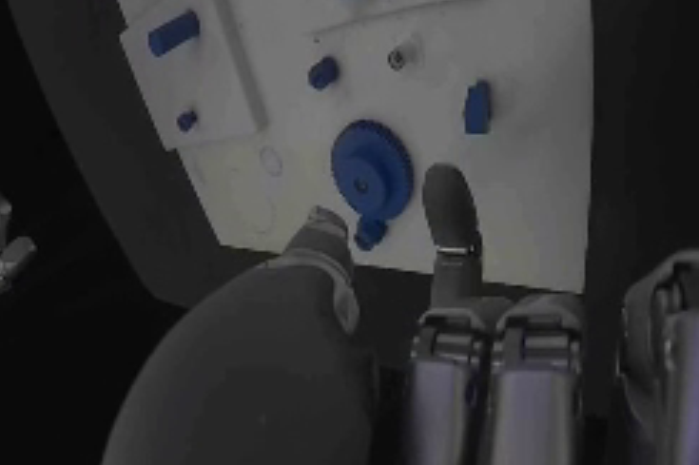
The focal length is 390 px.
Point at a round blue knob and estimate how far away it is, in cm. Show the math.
Pixel: (369, 175)
Endpoints: (342, 193), (413, 164)
Span in pixels = √((413 − 342)² + (193 − 164)²) = 77 px
Physical span ≈ 5.2 cm
Distance from the camera = focal length × physical span ÷ span in pixels = 390 × 5.2 ÷ 77 = 26.3 cm
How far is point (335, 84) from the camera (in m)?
0.247
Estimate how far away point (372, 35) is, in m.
0.215
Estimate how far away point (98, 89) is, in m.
0.397
